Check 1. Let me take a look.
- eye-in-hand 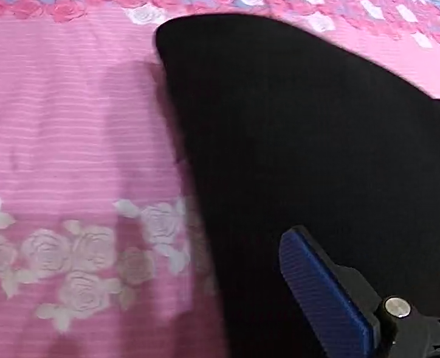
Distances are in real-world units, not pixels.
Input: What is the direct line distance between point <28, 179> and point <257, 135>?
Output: 0.133 meters.
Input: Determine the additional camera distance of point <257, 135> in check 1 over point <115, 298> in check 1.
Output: 0.028 meters.
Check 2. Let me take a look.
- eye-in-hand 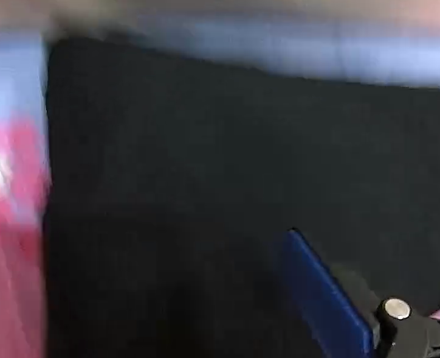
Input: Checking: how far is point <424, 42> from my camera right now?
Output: 0.356 meters.
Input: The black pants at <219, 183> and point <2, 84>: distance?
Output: 0.189 meters.
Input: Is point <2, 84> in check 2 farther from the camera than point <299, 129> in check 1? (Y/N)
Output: Y.
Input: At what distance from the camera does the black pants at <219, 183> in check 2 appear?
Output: 0.182 meters.
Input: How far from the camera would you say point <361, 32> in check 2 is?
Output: 0.308 meters.
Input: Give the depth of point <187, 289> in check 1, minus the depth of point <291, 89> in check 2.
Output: -0.048 meters.
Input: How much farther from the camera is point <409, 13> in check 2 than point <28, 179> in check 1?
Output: 0.083 meters.
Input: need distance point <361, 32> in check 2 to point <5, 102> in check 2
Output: 0.309 meters.
